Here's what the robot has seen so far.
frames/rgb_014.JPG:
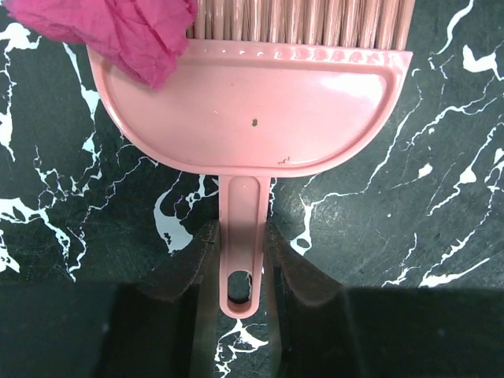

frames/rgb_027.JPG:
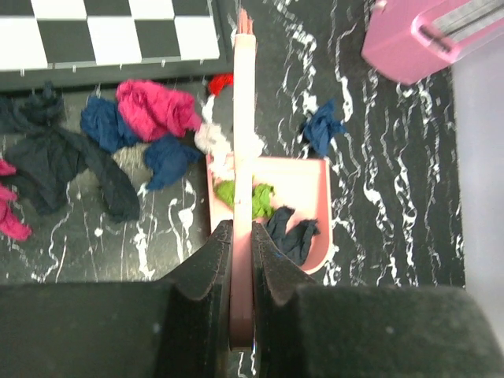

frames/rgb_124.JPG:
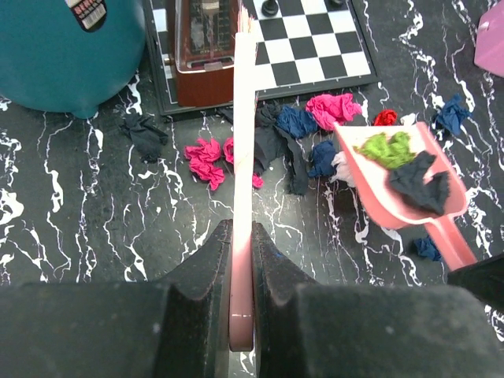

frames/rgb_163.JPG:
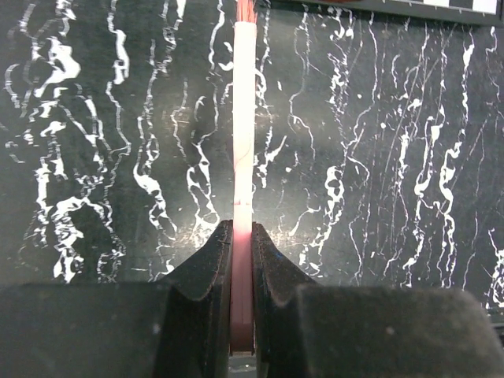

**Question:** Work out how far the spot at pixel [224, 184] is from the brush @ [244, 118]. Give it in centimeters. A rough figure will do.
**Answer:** Best guess: 21 cm.

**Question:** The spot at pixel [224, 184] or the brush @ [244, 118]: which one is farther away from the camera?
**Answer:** The spot at pixel [224, 184] is farther.

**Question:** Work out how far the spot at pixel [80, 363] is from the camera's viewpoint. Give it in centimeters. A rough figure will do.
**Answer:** Maybe 3 cm.

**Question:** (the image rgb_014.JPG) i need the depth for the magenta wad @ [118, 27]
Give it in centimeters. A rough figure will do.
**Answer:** About 10 cm.

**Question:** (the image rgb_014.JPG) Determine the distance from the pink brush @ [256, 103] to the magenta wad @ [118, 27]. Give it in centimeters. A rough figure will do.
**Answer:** My estimate is 5 cm.

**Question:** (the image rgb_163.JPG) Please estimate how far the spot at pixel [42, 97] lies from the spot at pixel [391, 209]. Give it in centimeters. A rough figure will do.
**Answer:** It comes to 42 cm.

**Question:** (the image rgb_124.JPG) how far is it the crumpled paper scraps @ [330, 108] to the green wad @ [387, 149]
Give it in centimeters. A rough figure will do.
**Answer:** Straight line: 12 cm.

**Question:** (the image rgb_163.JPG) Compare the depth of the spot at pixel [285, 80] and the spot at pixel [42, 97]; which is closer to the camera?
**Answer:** The spot at pixel [42, 97], by the look of it.

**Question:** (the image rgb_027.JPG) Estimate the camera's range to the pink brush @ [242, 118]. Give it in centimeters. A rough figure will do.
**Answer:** Looks like 14 cm.

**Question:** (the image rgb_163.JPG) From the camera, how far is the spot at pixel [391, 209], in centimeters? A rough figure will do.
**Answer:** The spot at pixel [391, 209] sits about 40 cm away.

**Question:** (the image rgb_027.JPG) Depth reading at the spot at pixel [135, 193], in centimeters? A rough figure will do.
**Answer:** The spot at pixel [135, 193] sits about 28 cm away.

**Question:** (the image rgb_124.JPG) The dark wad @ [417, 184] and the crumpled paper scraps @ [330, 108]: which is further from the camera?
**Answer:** Probably the crumpled paper scraps.

